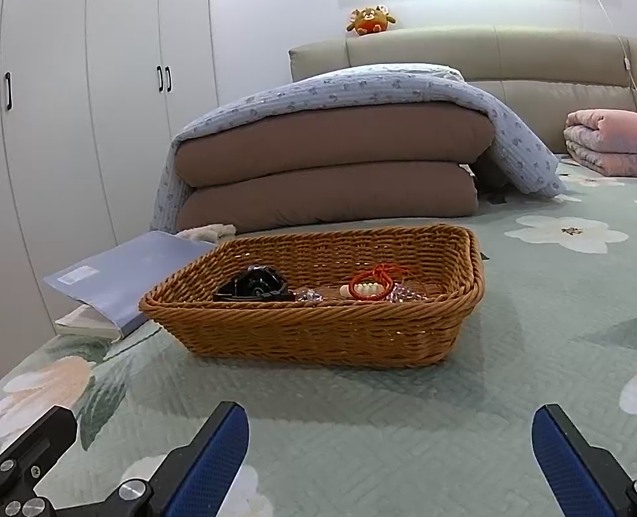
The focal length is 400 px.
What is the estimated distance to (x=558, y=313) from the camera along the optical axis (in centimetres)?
30.9

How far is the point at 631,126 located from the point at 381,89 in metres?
0.89

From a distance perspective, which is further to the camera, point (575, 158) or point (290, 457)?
point (575, 158)

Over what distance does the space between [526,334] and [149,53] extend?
1.86 m

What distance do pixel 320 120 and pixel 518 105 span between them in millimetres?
1213

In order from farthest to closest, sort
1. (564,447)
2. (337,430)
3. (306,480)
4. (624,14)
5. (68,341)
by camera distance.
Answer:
1. (624,14)
2. (68,341)
3. (337,430)
4. (306,480)
5. (564,447)

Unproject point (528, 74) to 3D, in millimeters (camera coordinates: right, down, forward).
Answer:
(875, -847, 1447)

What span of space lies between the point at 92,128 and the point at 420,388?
4.936 feet

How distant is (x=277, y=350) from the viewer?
1.025 ft

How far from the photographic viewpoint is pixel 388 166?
2.328ft

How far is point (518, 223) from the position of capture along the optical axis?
59.3 cm

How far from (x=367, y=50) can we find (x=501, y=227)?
1.40 m

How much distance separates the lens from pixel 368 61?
1645mm

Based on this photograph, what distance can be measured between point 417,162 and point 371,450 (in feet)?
1.94

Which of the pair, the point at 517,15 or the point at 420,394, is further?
the point at 517,15

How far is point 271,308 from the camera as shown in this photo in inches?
10.87

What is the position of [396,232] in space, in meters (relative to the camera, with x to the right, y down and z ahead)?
(0.081, -0.028, 0.410)

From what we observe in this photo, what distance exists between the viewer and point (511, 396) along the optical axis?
0.23 m

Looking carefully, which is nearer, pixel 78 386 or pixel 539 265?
pixel 78 386

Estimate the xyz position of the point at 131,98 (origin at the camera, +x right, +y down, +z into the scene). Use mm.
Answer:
(-814, -681, 1460)

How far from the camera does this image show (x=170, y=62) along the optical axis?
1680mm

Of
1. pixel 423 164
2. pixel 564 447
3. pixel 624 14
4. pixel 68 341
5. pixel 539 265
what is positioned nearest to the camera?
pixel 564 447

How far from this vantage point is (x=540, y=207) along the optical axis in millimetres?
682
